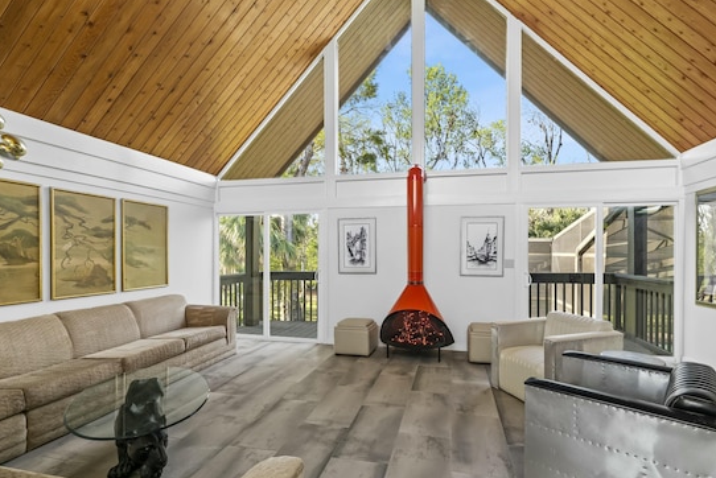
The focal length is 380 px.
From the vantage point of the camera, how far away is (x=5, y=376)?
9.68 ft

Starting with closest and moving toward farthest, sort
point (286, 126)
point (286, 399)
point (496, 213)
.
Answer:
1. point (286, 399)
2. point (496, 213)
3. point (286, 126)

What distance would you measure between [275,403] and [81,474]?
136cm

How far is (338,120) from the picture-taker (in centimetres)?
567

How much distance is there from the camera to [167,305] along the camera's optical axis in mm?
4776

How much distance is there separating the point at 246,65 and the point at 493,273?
4.06m

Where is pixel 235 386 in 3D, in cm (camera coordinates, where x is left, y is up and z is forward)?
(119, -146, 376)

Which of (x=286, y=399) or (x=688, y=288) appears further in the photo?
(x=688, y=288)

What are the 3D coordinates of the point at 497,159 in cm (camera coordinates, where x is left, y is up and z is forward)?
(-188, 106, 500)

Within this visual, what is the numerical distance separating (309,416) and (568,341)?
84.3 inches

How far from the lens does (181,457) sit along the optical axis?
2.44 metres

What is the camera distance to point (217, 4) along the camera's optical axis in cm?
395

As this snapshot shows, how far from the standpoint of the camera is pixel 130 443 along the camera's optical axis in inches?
89.4

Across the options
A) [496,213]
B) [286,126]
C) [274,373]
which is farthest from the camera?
[286,126]

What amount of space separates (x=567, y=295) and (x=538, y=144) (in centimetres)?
199

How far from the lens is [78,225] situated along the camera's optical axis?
405 cm

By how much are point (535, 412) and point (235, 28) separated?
4.61 meters

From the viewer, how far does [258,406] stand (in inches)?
128

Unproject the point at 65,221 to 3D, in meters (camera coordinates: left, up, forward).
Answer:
(2.85, 0.17, 3.91)

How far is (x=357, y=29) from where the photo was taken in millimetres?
5716

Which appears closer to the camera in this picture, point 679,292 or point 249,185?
point 679,292

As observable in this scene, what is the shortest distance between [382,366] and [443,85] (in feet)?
12.6

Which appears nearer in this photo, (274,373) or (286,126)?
(274,373)
